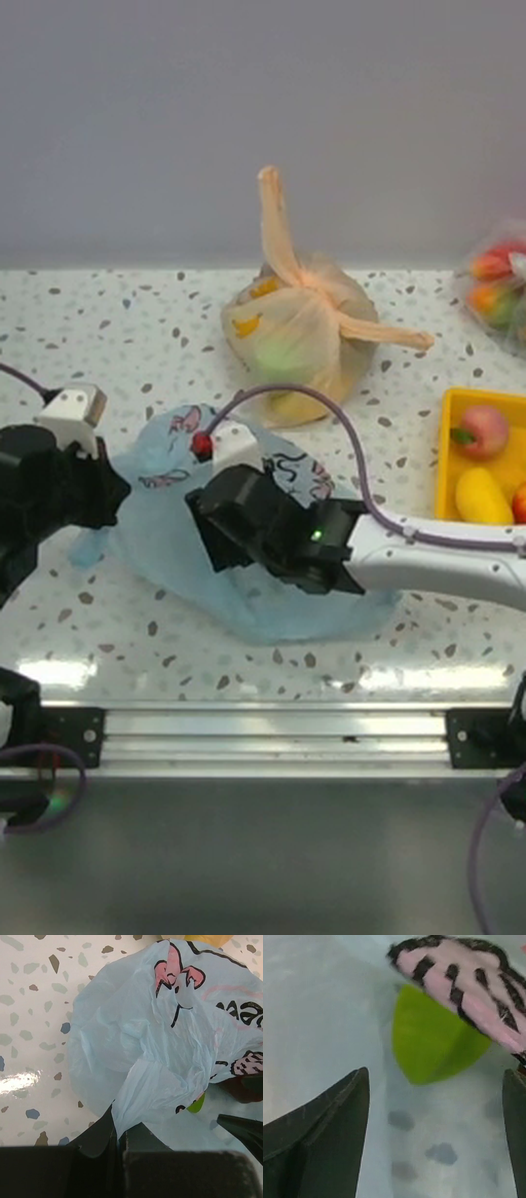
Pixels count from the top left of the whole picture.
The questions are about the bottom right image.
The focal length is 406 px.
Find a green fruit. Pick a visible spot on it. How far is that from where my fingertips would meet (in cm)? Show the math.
Where the fingertips would meet: at (434, 1080), depth ≈ 14.9 cm
Green fruit: at (428, 1041), depth ≈ 21.1 cm
Forward = object depth - fingertip depth = 21.1 - 14.9 = 6.2 cm
Right of the fingertips ≈ -0.4 cm
Down from the fingertips ≈ -1.3 cm
Distance = √(forward² + right² + down²) = √(6.2² + (-0.4)² + (-1.3)²) = 6.3 cm
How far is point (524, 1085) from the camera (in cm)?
12.2
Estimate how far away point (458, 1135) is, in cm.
23.9
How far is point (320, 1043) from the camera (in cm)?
24.1
